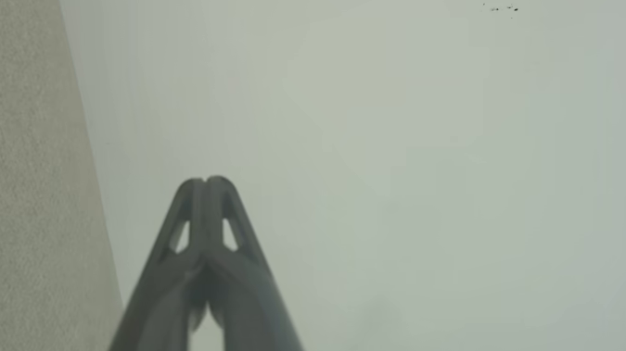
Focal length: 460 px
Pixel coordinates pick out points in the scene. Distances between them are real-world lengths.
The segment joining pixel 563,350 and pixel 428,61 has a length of 71.8 centimetres.
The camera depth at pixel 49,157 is 28.0 centimetres.
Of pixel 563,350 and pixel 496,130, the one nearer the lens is pixel 496,130.
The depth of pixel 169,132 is 65.5 centimetres.
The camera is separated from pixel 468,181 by 79.3 centimetres.
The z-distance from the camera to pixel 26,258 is 24.5 centimetres.
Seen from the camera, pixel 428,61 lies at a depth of 65.2 centimetres.
